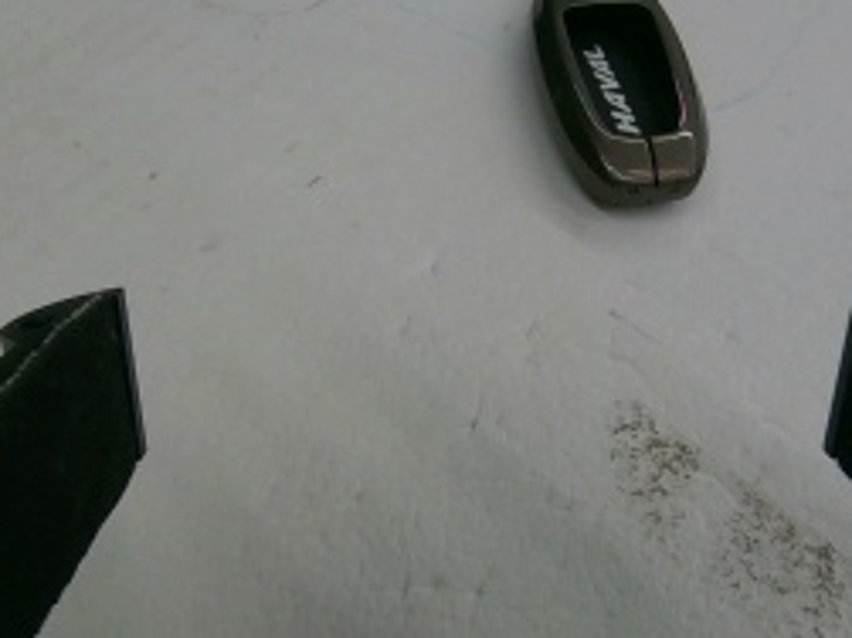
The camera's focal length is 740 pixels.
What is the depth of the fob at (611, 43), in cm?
20.0
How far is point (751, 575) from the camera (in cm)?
13.4
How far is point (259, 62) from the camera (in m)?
0.227
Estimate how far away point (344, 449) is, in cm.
15.1
